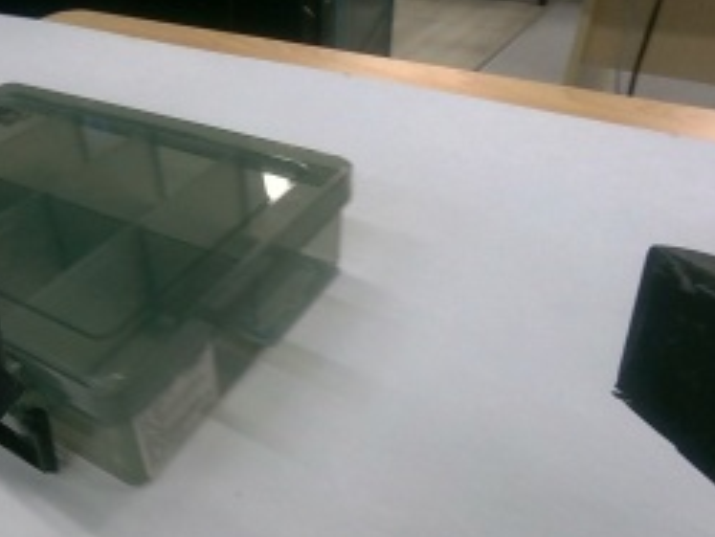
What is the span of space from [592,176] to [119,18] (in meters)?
0.51

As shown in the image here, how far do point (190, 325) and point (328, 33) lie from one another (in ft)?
5.21

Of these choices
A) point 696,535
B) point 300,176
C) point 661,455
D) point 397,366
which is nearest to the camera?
point 696,535

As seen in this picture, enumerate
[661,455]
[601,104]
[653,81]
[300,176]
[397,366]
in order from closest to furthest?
1. [661,455]
2. [397,366]
3. [300,176]
4. [601,104]
5. [653,81]

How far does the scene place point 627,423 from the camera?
0.20 m

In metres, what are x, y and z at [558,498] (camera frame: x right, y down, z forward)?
(0.054, 0.063, 0.177)

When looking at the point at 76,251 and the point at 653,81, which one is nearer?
the point at 76,251

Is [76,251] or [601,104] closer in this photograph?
[76,251]

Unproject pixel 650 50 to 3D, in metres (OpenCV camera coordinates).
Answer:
(0.606, -0.458, 1.418)

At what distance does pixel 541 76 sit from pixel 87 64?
2.13 m

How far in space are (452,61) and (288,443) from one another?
2481mm

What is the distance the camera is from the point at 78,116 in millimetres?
280

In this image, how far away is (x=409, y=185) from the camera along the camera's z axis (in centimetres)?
31.7

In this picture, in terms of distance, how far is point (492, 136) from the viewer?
1.186 feet

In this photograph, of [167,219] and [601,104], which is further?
[601,104]

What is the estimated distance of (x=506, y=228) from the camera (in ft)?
0.94

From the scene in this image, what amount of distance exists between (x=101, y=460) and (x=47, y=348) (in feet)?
0.12

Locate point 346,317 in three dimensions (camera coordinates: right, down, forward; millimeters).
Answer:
(-5, 18, 235)

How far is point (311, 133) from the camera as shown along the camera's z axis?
1.182 feet

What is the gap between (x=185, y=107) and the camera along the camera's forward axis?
0.39 meters

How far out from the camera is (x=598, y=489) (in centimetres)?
18.0

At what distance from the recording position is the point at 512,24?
9.434 feet
